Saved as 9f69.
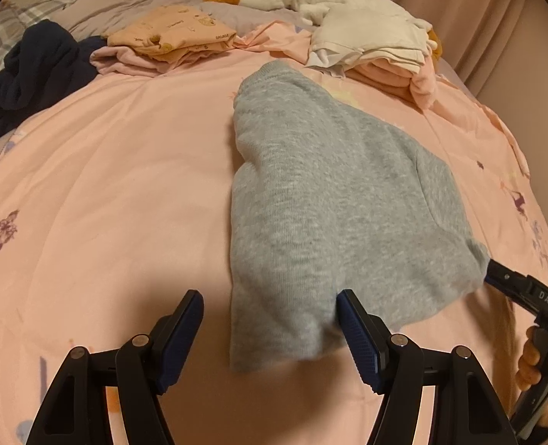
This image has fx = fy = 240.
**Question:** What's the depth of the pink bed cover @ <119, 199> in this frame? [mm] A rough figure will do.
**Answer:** 165

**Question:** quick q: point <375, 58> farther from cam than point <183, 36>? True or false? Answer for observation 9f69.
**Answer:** true

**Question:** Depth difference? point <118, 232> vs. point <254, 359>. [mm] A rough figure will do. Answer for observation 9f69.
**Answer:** 42

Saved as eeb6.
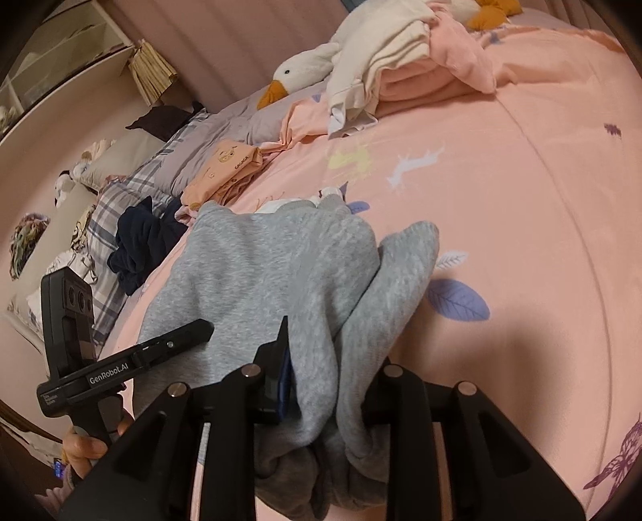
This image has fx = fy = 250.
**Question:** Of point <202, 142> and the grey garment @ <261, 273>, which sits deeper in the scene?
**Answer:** point <202, 142>

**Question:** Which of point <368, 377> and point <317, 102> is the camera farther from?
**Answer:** point <317, 102>

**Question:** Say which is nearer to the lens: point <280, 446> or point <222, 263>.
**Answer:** point <280, 446>

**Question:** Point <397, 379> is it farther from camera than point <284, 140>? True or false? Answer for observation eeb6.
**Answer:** false

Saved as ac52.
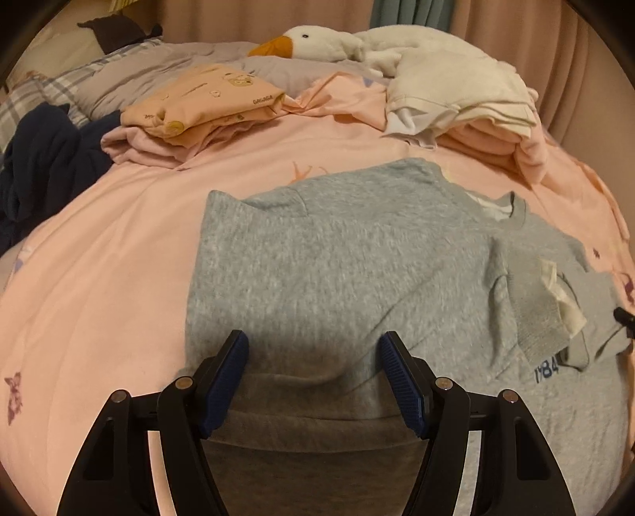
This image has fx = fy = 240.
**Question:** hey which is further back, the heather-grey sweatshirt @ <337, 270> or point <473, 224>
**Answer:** point <473, 224>

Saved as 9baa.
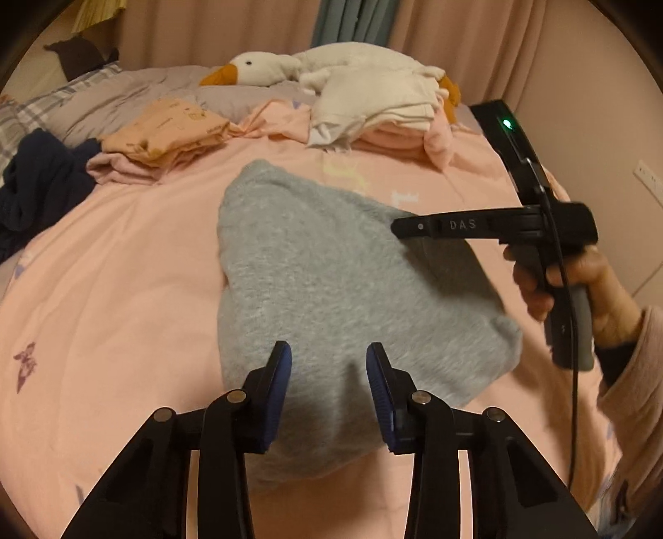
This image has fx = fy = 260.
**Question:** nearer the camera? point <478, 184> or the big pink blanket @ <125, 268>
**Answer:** big pink blanket @ <125, 268>

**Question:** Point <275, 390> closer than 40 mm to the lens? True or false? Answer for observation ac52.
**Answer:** false

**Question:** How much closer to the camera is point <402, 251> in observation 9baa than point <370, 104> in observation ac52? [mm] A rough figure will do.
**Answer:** 86

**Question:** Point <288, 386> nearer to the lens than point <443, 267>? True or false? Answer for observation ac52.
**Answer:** true

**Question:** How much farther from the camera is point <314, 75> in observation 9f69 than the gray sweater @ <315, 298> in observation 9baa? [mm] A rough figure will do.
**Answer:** 205

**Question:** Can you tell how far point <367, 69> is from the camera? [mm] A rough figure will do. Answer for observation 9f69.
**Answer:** 389

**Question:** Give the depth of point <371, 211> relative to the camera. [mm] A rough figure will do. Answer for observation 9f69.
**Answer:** 172

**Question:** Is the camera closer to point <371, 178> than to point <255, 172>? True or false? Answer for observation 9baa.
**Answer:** false

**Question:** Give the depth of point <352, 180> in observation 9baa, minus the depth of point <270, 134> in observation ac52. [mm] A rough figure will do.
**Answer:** 87

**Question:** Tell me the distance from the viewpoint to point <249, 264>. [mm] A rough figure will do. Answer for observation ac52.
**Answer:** 138

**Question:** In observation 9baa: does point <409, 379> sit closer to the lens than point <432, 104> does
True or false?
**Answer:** true

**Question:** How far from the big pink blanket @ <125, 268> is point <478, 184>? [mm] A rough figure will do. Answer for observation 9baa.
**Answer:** 631

